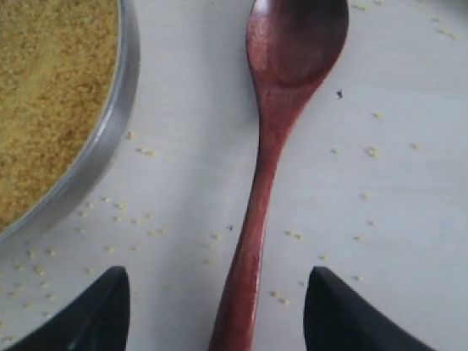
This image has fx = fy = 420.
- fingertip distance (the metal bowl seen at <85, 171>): 5.1 centimetres
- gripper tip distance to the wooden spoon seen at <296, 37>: 11.2 centimetres
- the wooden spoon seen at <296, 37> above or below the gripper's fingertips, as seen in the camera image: above
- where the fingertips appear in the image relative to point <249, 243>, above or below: below
